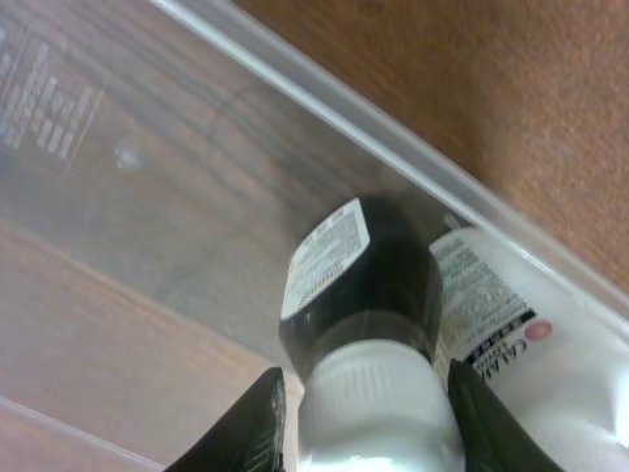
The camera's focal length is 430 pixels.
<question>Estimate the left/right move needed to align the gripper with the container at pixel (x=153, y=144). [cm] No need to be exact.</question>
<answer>8 cm left</answer>
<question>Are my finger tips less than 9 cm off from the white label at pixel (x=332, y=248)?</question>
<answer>yes</answer>
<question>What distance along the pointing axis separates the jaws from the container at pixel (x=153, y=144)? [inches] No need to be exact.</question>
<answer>~4 in</answer>
